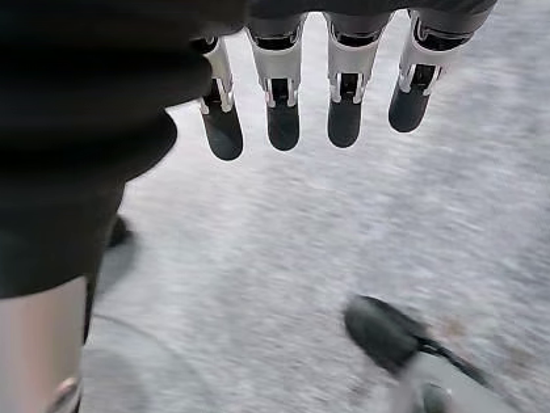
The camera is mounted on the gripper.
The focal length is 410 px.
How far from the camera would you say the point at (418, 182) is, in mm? Close to 606 mm.
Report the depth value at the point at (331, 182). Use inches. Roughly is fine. The point at (331, 182) sits about 25 in away.
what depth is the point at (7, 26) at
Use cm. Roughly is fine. It's roughly 4 cm from the lens.
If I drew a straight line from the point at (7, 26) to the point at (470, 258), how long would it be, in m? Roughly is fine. I'd say 0.60 m.
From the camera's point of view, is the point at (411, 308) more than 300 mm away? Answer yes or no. Yes
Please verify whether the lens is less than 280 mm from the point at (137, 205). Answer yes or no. No
